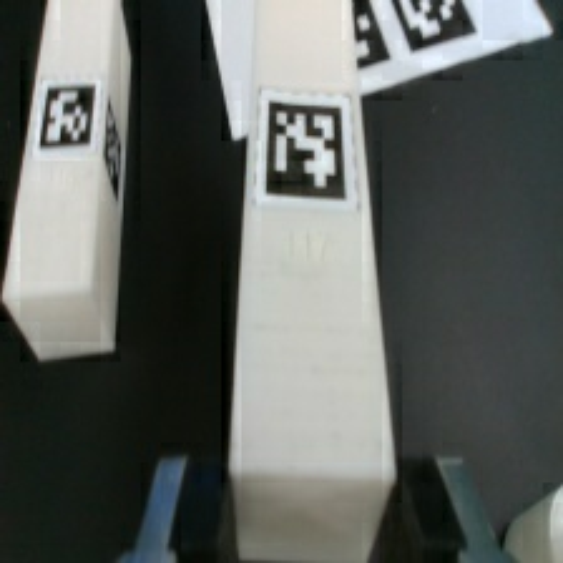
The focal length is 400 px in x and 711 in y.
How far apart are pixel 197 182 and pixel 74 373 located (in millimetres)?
74

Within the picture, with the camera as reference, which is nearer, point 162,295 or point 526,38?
point 162,295

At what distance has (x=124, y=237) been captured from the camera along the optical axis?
0.19 metres

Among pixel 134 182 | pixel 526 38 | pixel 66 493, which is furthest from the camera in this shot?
pixel 526 38

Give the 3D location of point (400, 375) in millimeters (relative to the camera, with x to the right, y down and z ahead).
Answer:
(51, 24, 175)

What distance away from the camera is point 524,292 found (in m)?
0.19

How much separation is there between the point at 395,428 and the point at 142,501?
0.10m

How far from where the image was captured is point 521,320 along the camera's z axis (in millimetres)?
187

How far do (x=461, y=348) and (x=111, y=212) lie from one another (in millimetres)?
159

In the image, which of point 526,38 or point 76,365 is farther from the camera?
point 526,38

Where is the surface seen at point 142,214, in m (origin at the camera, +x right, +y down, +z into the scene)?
(-0.069, -0.017, 0.190)

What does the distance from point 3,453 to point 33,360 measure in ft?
0.07

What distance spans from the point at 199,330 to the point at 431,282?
0.358 feet

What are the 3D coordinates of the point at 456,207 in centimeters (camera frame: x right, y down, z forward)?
(8.8, -2.0, 20.5)

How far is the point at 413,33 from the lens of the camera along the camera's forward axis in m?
0.24

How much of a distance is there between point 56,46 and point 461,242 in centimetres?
19.6

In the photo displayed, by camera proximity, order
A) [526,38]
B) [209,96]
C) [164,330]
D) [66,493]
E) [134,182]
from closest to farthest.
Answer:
[66,493] → [164,330] → [134,182] → [209,96] → [526,38]

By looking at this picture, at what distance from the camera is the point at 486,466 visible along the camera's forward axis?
16.5 cm

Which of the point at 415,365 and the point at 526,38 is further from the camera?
the point at 526,38

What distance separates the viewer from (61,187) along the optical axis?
15.4 cm

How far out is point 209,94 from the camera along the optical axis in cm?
21.7

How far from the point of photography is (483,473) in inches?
6.46

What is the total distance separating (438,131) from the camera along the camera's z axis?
0.22m
